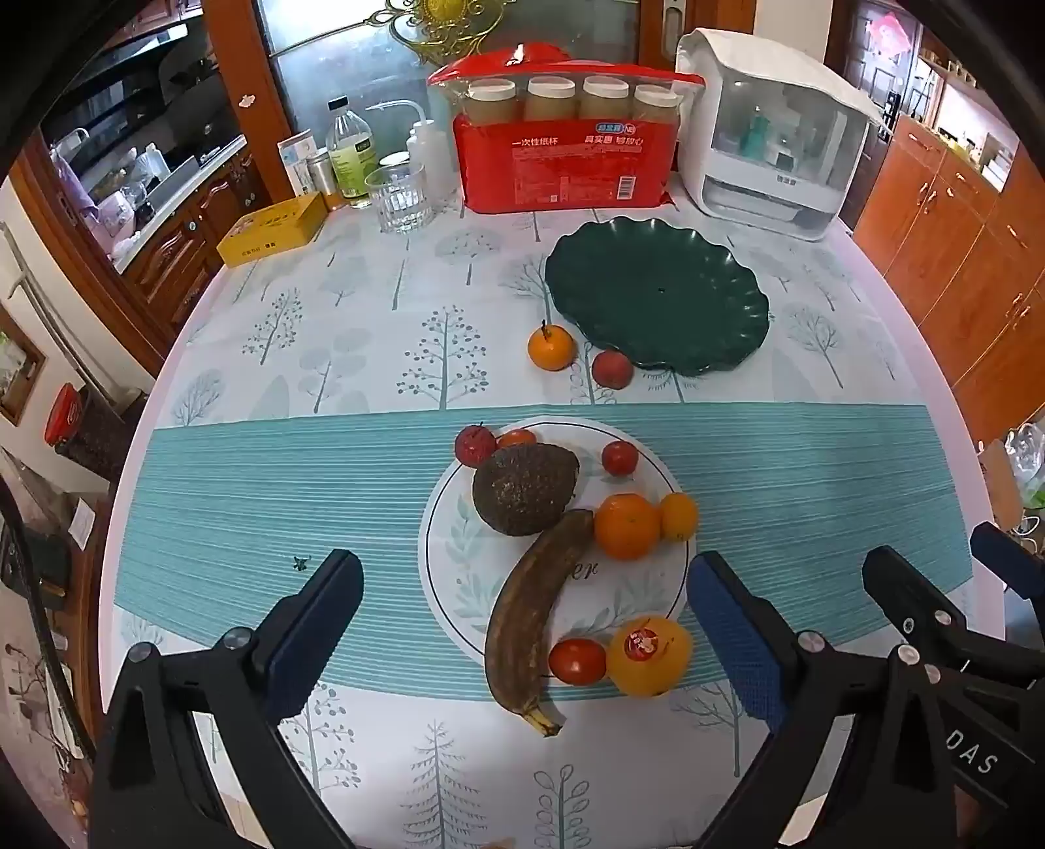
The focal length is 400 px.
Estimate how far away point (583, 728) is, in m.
0.218
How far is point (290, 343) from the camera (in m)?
0.397
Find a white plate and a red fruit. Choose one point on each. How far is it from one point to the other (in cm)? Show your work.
White plate: at (466, 561), depth ≈ 28.0 cm
Red fruit: at (473, 443), depth ≈ 29.6 cm
Difference across the image ≈ 8.5 cm
Depth difference = 29.6 − 28.0 = 1.6 cm
Straight-line distance = √(difference across the image² + depth difference²) = √(8.5² + 1.6²) = 8.6 cm
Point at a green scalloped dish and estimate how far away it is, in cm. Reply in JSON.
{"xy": [661, 296], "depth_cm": 38.8}
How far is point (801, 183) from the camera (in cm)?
36.6
